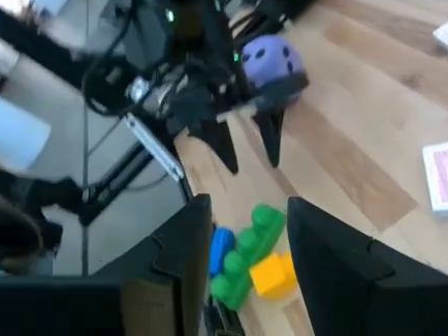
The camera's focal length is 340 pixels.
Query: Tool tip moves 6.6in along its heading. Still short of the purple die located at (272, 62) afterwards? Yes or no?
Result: yes
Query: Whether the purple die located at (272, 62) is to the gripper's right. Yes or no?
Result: yes
